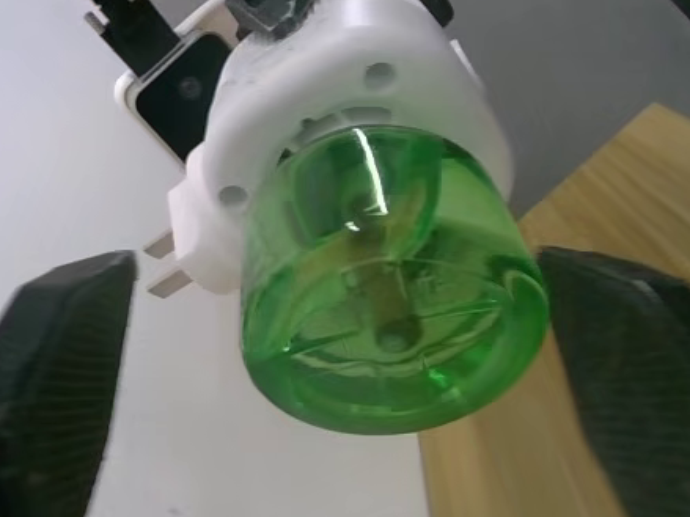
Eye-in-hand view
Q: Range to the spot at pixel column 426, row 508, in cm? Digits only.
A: 43.5
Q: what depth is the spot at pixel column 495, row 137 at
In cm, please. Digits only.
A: 12.0
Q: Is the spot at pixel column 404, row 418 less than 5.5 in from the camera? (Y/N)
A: Y.
